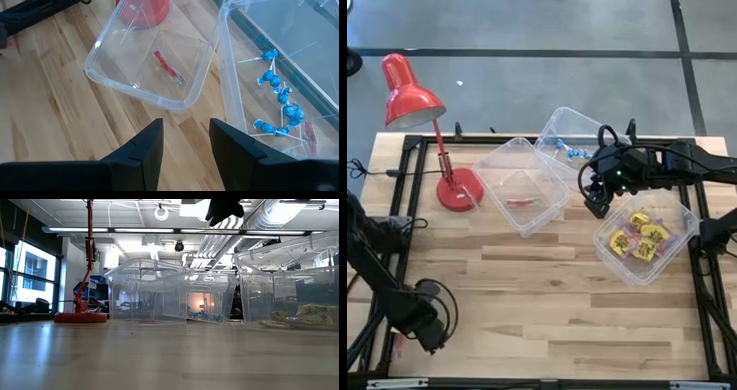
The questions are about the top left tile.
Prompt: Find: distance between gripper tips and the red stick located at <169, 66>. Answer in centimetres.
Response: 33.1 cm away.

